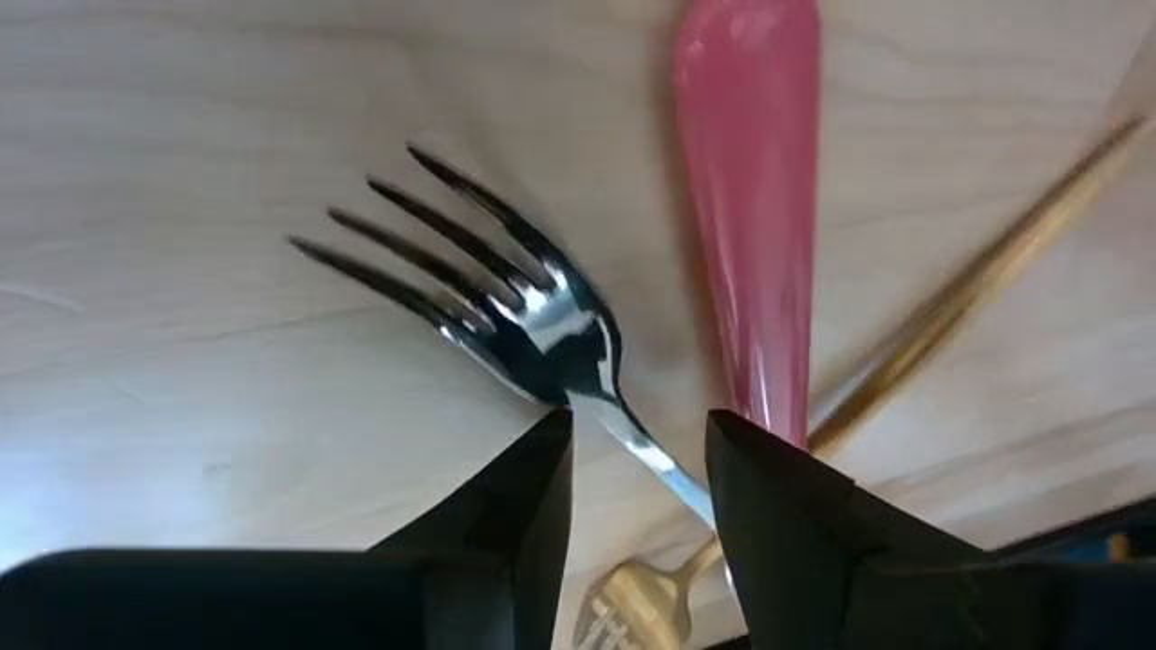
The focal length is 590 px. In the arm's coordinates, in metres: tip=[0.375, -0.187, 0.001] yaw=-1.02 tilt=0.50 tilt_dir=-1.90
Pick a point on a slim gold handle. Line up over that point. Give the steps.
Slim gold handle: pixel (997, 264)
Spot straight below the gripper: (626, 411)
Gap right in the picture ≈ 0.081 m
Gap up in the picture ≈ 0.017 m
Picture right, in the arm's axes = (cos(yaw), sin(yaw)) = (cos(-1.02), sin(-1.02)) = (0.523, -0.852)
Picture up, in the arm's axes = (-sin(yaw), cos(yaw)) = (0.852, 0.523)
Move = gap right × picture right + gap up × picture up = 0.081 × (0.523, -0.852) + 0.017 × (0.852, 0.523) = (0.057, -0.060) m
Target = tip + move = (0.375, -0.187) + (0.057, -0.060) = (0.432, -0.247) m
Distance to move = √(0.057² + (-0.060)²) = 0.083 m
Lined up to begin with (within 0.02 m)? 0.083 ≥ 0.02, so no
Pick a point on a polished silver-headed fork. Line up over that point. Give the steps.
Polished silver-headed fork: pixel (535, 333)
Spot straight below the gripper: (626, 411)
Gap right in the picture ≈ -0.016 m
Gap up in the picture ≈ 0.024 m
Picture right, in the arm's axes = (cos(yaw), sin(yaw)) = (cos(-1.02), sin(-1.02)) = (0.523, -0.852)
Picture up, in the arm's axes = (-sin(yaw), cos(yaw)) = (0.852, 0.523)
Move = gap right × picture right + gap up × picture up = -0.016 × (0.523, -0.852) + 0.024 × (0.852, 0.523) = (0.012, 0.026) m
Target = tip + move = (0.375, -0.187) + (0.012, 0.026) = (0.387, -0.161) m
Distance to move = √(0.012² + 0.026²) = 0.029 m
Lined up to begin with (within 0.02 m)? 0.029 ≥ 0.02, so no
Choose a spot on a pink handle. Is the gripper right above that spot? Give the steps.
Pink handle: pixel (748, 38)
Spot straight below the gripper: (626, 411)
Gap right in the picture ≈ 0.014 m
Gap up in the picture ≈ 0.065 m
Picture right, in the arm's axes = (cos(yaw), sin(yaw)) = (cos(-1.02), sin(-1.02)) = (0.523, -0.852)
Picture up, in the arm's axes = (-sin(yaw), cos(yaw)) = (0.852, 0.523)
Move = gap right × picture right + gap up × picture up = 0.014 × (0.523, -0.852) + 0.065 × (0.852, 0.523) = (0.063, 0.022) m
Target = tip + move = (0.375, -0.187) + (0.063, 0.022) = (0.438, -0.165) m
Distance to move = √(0.063² + 0.022²) = 0.067 m
Lined up (within 0.02 m)? 0.067 ≥ 0.02, so no
